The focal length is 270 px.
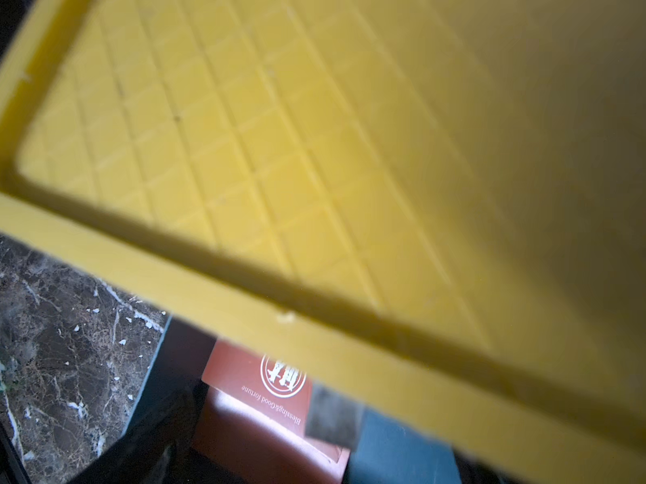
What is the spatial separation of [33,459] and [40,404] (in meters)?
0.051

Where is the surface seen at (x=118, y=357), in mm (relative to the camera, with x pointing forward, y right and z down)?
(287, -225, 118)

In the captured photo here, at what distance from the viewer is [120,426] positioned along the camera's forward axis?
0.880 ft

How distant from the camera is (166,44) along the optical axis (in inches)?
3.02

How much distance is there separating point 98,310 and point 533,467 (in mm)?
395

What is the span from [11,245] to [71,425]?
0.813ft

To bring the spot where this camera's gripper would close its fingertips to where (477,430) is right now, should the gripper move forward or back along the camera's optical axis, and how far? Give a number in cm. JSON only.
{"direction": "back", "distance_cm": 3.6}

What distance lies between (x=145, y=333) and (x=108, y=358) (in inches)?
2.04

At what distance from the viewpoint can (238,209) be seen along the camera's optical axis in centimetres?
6.0

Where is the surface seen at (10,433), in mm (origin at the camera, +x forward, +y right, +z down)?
(289, -354, 202)

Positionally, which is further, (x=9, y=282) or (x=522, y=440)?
(x=9, y=282)

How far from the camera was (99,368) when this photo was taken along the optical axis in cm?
28.8

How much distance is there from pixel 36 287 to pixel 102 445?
8.09 inches

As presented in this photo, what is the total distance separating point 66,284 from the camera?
322mm

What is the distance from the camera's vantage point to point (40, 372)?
0.300 metres

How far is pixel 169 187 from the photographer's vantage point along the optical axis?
6.4 cm

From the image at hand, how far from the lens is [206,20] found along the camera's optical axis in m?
0.076

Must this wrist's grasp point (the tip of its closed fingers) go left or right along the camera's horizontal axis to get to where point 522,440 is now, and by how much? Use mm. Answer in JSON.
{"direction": "right", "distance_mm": 44}

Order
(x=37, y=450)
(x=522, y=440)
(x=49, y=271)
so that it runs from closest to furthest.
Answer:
(x=522, y=440)
(x=37, y=450)
(x=49, y=271)

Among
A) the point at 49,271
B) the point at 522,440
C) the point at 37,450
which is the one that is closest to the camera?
the point at 522,440

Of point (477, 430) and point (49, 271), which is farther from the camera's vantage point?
point (49, 271)

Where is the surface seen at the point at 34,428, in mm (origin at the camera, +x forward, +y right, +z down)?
(285, -321, 193)

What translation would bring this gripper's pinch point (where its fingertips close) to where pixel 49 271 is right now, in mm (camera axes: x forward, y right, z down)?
(238, -345, -18)

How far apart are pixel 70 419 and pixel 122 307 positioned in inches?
4.75

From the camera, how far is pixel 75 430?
276mm

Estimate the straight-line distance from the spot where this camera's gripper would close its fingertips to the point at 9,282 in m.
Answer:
0.478

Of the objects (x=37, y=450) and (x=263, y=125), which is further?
(x=37, y=450)
